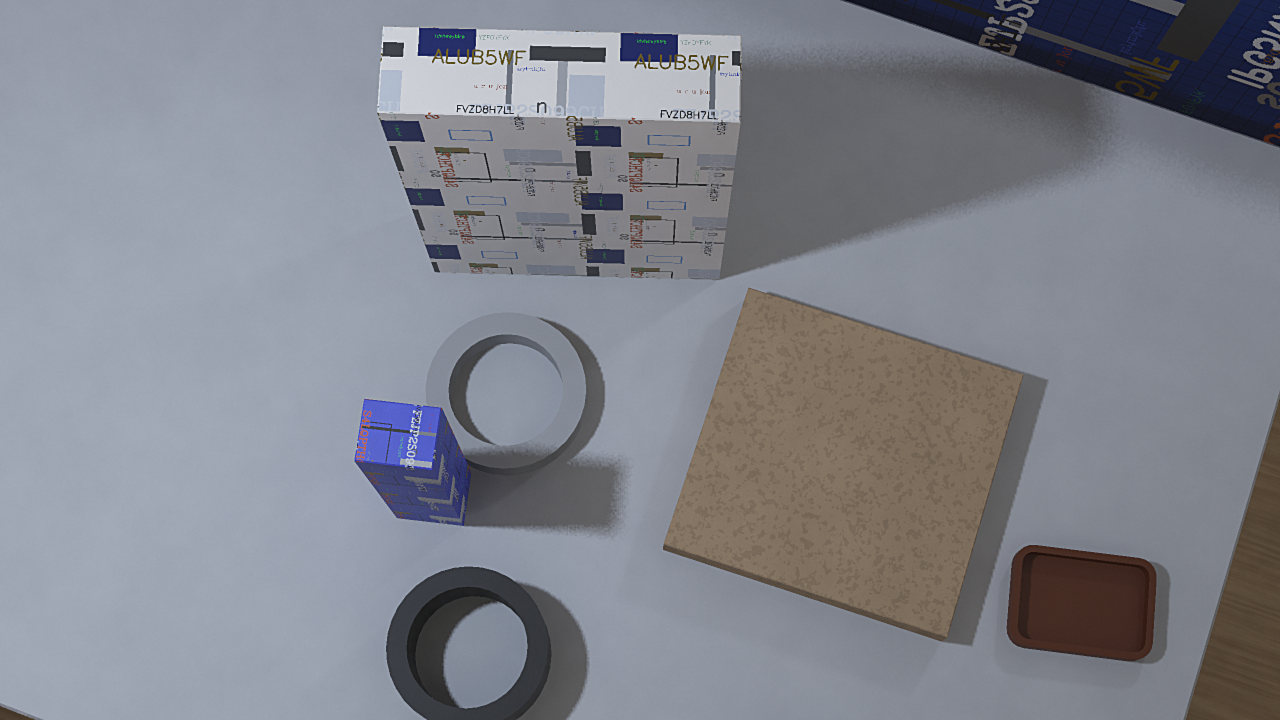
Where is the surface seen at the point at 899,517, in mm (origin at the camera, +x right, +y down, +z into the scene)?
(169, 102, 1231)

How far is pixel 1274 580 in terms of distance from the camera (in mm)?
1962

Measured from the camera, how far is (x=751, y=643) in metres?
1.237

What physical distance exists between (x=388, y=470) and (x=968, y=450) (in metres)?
0.392

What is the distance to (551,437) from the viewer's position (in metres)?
1.247

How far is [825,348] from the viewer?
126.0cm

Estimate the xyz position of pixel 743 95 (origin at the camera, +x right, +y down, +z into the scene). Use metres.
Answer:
(0.073, -0.186, 1.332)

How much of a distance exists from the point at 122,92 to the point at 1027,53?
0.671 meters

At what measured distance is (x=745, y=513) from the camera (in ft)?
4.043

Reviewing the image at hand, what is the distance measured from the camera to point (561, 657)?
1.235 metres

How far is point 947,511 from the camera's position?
1.232 m

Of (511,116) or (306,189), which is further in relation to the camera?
(306,189)

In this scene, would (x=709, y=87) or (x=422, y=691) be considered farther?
(x=422, y=691)

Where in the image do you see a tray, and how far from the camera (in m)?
(1081,603), 1.240 m

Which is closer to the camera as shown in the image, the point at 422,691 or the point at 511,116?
the point at 511,116

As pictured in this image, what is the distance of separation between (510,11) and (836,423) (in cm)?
37.9

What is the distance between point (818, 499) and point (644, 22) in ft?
1.205

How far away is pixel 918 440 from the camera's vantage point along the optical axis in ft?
4.082
